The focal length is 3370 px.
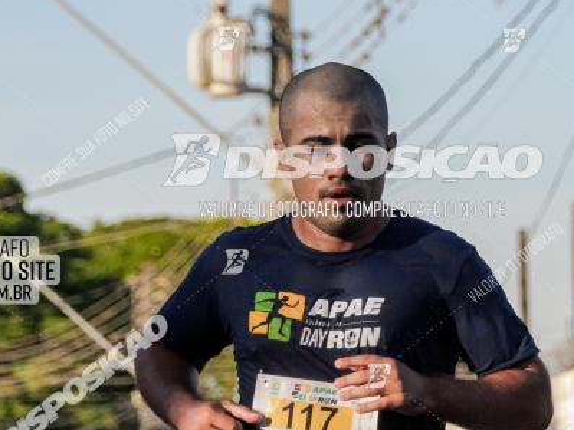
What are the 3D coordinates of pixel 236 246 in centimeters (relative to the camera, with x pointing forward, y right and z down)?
(898, -13, 8)

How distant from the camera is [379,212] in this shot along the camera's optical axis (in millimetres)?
8897

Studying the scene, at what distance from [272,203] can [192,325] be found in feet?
12.2

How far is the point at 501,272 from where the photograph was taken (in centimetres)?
1263

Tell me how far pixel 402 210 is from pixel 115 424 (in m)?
39.5

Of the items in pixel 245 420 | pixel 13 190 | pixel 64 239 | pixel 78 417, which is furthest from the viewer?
pixel 78 417

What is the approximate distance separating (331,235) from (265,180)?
5289 millimetres

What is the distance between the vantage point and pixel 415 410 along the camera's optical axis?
325 inches

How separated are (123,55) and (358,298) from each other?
21.2 feet

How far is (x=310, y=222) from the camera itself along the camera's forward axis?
8.95m

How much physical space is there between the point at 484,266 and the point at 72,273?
31.2m

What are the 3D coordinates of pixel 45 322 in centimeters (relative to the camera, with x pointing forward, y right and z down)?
(4026, -288, 129)

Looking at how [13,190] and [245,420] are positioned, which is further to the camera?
[13,190]

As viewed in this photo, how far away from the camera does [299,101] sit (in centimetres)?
878

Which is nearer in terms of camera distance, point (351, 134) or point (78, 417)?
point (351, 134)

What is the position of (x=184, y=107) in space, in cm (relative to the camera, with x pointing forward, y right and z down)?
(1596, -48, -51)

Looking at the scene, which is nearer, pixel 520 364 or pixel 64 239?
pixel 520 364

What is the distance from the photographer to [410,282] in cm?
873

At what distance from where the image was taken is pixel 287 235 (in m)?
9.08

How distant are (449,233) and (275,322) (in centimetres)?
51

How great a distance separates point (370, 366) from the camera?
818 centimetres

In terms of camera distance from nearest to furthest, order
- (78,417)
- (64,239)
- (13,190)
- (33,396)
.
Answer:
1. (13,190)
2. (64,239)
3. (33,396)
4. (78,417)

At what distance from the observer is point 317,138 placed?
8.68m
